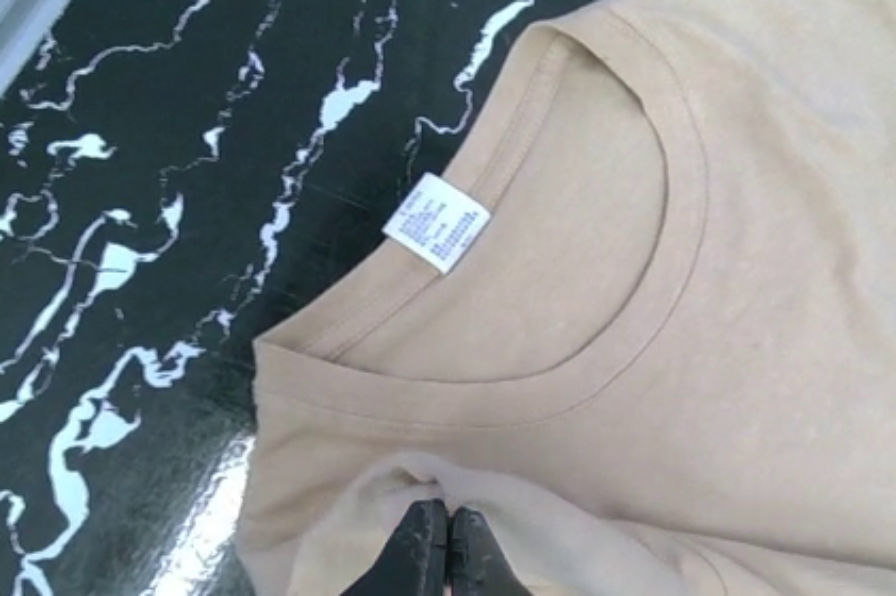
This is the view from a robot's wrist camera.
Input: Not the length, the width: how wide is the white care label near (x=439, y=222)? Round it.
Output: It measures about 1 inch.
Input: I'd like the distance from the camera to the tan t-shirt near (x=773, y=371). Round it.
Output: 13 inches from the camera.
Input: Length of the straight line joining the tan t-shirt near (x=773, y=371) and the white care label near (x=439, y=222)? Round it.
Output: 6 inches or so.
